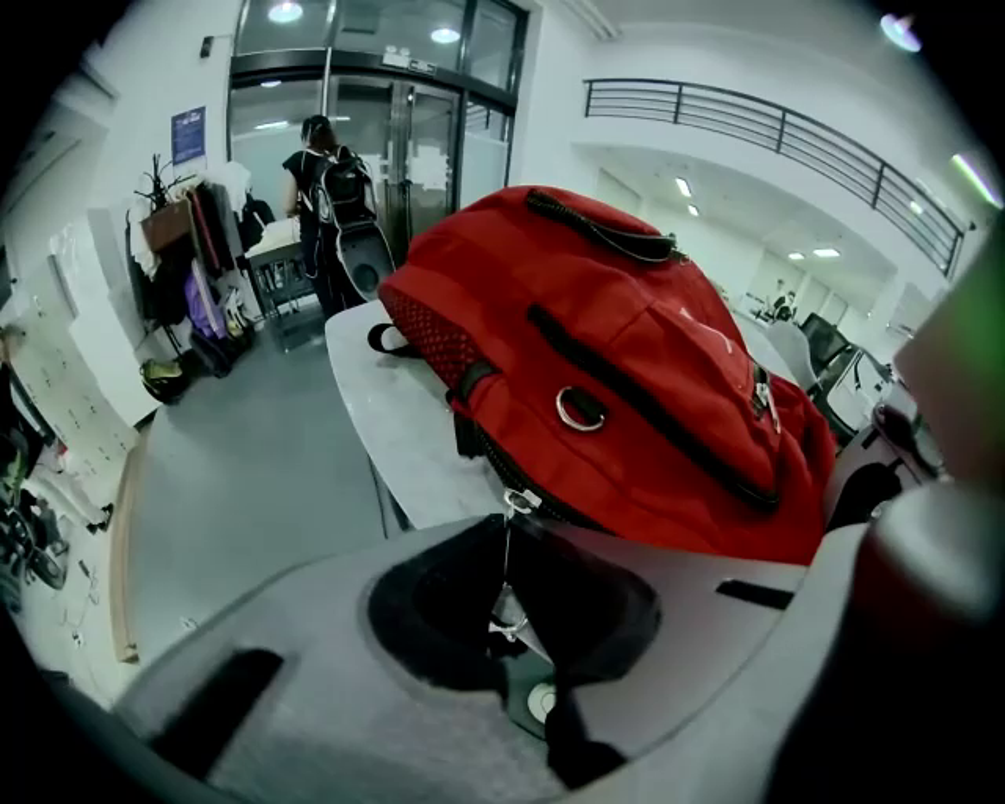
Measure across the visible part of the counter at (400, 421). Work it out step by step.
Real span ≈ 6.2 cm
Endpoints: (364, 443), (443, 398)
Span in the image = √((443 − 364)² + (443 − 398)²) = 91 px
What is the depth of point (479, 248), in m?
0.137
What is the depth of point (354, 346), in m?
0.210
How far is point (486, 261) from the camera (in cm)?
13.8
